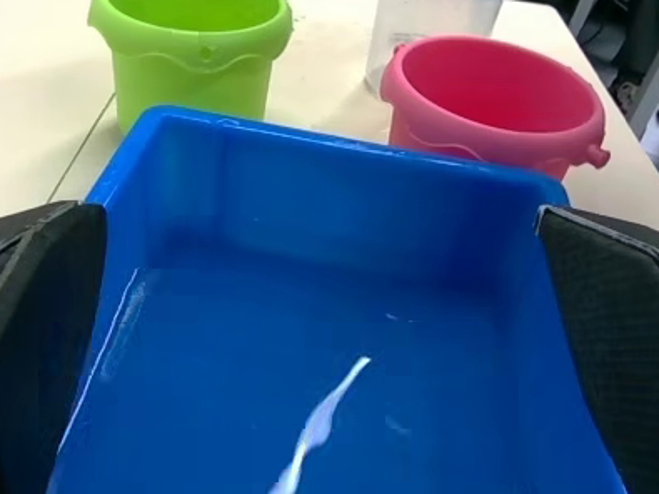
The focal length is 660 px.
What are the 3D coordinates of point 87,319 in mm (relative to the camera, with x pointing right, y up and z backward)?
(-33, -10, -90)

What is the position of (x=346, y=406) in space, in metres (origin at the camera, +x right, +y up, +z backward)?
(0.006, -0.061, -0.259)

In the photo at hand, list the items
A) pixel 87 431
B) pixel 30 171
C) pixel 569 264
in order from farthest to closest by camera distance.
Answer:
pixel 30 171 → pixel 87 431 → pixel 569 264

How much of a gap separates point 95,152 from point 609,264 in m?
0.356

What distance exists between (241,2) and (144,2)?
58 millimetres

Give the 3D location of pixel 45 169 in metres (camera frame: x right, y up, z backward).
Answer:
(-0.166, 0.045, -0.371)

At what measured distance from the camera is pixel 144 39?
1.035 ft

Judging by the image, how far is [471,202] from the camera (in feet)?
0.947

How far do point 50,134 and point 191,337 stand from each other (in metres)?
0.200

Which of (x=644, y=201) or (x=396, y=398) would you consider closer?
(x=396, y=398)

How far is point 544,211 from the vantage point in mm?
100

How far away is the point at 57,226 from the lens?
78 millimetres

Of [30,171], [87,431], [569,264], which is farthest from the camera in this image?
[30,171]

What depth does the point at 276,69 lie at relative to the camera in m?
0.475

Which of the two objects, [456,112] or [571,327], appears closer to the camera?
[571,327]

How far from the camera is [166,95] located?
13.18 inches

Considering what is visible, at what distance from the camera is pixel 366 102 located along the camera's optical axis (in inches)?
18.74

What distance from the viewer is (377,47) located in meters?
0.467

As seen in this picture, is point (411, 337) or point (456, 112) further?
point (456, 112)

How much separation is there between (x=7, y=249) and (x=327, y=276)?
24.6 centimetres

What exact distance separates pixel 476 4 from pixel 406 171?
0.221m

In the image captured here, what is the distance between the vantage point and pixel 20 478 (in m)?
0.067

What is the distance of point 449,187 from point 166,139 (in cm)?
12.5
